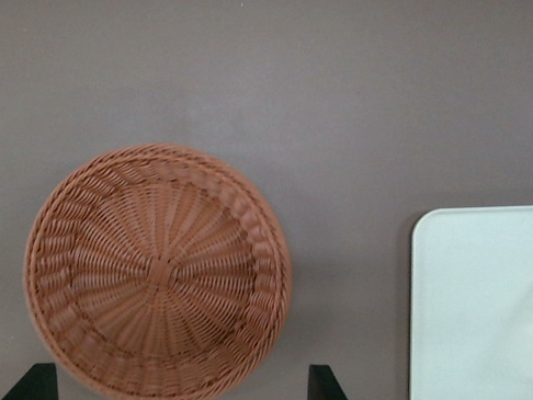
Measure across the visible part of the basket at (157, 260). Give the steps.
Physical size ≈ 29.0 cm
Opposite edges: (24, 276), (290, 276)
Size in the image = 290 - 24 = 266 px
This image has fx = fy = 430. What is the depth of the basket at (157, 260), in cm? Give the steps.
Distance from the camera = focal length * physical size / size in the image = 430 * 29.0 / 266 = 46.9 cm
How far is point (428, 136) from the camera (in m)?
0.491
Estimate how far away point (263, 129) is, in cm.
49.5
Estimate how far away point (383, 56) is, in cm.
48.3
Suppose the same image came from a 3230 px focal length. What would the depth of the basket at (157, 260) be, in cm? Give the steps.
Distance from the camera = focal length * physical size / size in the image = 3230 * 29.0 / 266 = 352.1 cm
